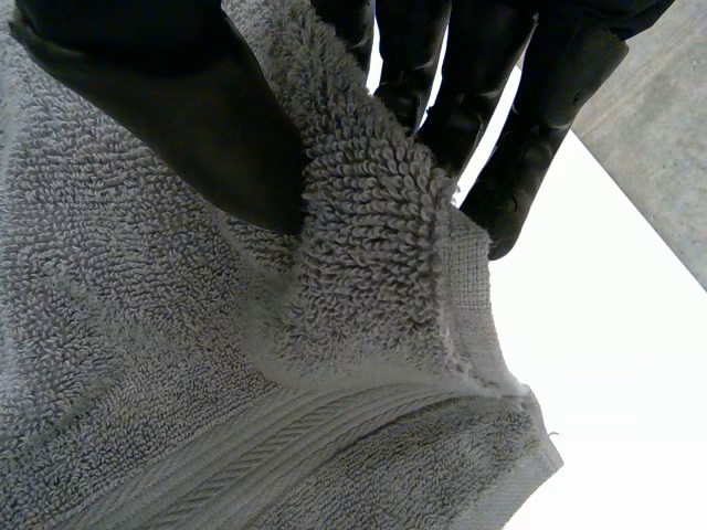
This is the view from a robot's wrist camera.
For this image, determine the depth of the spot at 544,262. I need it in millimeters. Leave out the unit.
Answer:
446
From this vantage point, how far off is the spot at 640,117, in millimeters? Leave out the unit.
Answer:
576
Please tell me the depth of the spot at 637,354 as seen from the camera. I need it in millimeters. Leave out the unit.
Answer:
429
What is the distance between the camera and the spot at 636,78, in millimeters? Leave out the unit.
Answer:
573
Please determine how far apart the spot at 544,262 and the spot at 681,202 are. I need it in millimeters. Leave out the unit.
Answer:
258
